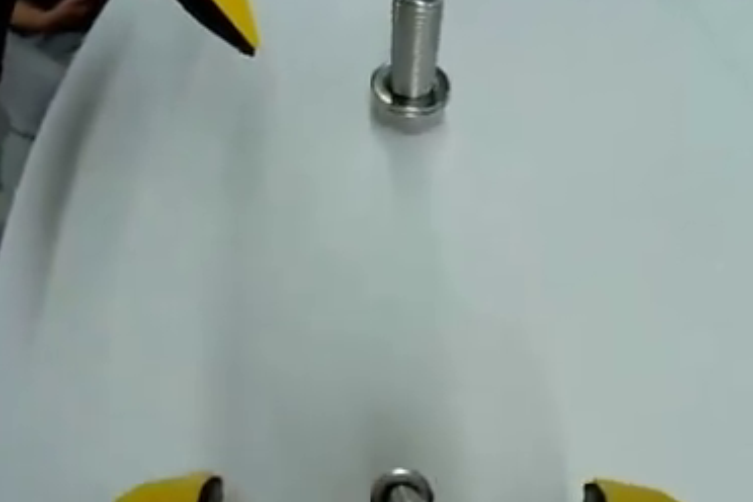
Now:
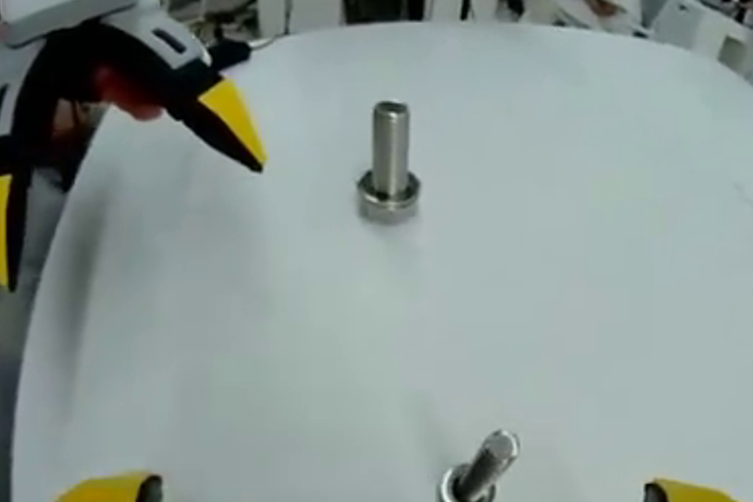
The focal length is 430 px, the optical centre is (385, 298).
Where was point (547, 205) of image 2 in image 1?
[601, 142]
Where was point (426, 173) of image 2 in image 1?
[461, 73]
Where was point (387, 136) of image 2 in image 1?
[410, 27]
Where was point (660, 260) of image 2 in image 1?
[715, 246]
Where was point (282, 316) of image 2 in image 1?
[259, 230]
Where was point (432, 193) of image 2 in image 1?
[466, 100]
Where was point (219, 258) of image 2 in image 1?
[208, 150]
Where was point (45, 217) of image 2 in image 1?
[50, 93]
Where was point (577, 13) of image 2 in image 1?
out of view
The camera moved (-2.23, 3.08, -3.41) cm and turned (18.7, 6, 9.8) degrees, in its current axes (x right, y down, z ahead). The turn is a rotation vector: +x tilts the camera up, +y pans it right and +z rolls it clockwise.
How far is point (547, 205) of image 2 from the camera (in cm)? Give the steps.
Same point in image 1: (601, 142)
Lens distortion: too large to triangulate
Estimated depth ≈ 26.2 cm
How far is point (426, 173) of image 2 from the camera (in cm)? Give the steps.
Same point in image 1: (461, 73)
Lens distortion: too large to triangulate
Estimated depth ≈ 28.1 cm
